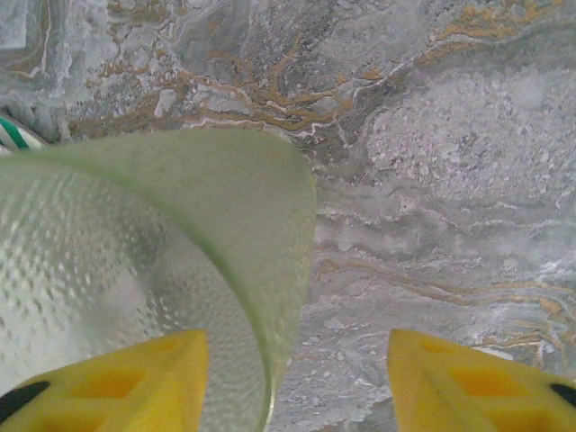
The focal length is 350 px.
How far is the surface at <562, 48> away from the surface at <94, 22> in mm? 201 mm.
Find the distance between the surface at <535, 51> and the camera. In mm, please. 130 mm.
Checking: how far is the surface at <535, 51> from the surface at <319, 290> in mm? 138 mm.
